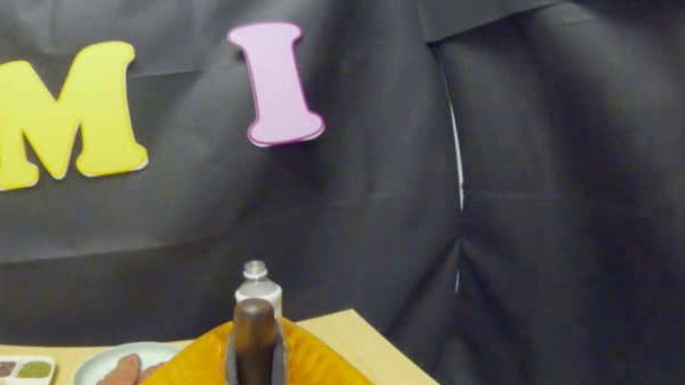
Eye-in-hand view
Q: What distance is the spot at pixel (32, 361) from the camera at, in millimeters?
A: 383 mm
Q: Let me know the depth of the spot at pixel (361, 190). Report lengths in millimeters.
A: 821 mm
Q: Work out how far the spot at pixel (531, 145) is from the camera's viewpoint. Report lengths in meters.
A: 0.671 m
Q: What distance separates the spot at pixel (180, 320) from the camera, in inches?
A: 26.3 in
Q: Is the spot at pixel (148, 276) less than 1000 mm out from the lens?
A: yes
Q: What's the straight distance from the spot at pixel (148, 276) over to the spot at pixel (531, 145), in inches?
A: 32.8 in
